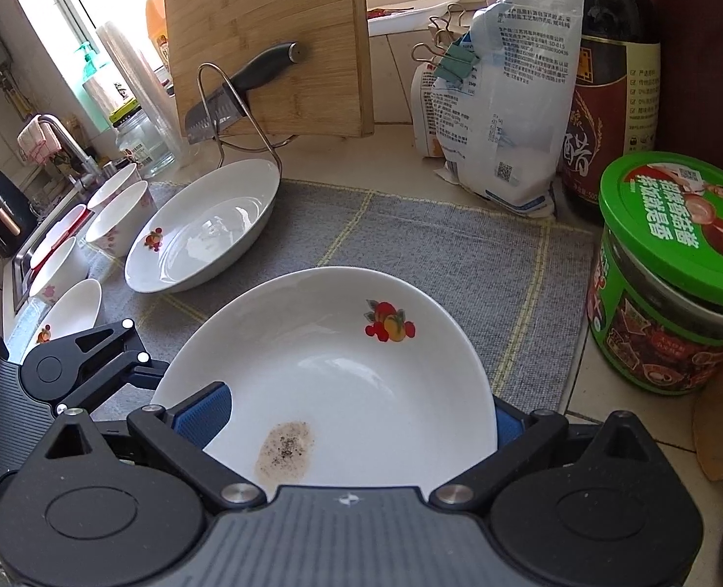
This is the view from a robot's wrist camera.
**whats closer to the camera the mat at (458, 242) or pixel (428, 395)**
pixel (428, 395)

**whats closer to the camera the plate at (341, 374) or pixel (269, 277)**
plate at (341, 374)

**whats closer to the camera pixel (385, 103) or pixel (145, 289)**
pixel (145, 289)

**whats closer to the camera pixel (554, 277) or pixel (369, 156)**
pixel (554, 277)

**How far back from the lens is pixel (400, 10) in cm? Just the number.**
31.0

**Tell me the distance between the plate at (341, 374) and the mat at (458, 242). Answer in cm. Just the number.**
12.4

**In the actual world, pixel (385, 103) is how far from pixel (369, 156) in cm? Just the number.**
8.0

